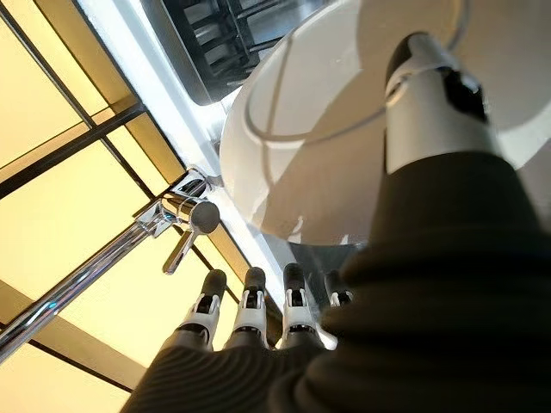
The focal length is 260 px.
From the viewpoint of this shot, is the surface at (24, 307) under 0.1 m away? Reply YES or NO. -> NO
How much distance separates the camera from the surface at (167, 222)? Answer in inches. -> 12.7 in from the camera.
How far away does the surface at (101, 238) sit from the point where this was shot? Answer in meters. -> That's 0.348 m.
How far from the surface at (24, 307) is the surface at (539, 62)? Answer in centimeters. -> Best guess: 42.9 cm.
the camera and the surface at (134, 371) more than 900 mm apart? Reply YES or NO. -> NO
